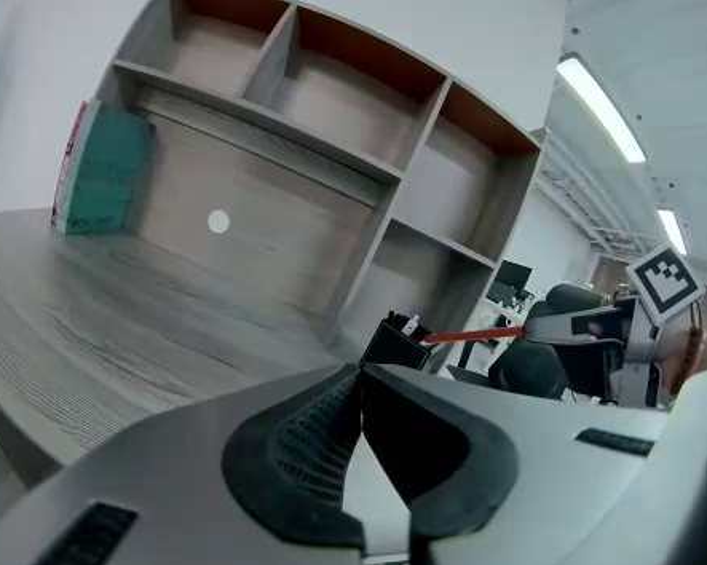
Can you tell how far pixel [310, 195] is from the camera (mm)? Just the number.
483
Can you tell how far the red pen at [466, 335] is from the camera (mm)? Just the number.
297
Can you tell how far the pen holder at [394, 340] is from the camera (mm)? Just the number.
350
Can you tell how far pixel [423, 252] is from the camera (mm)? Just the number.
559
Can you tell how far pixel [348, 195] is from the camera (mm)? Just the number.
489
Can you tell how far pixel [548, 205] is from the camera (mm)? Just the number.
3233
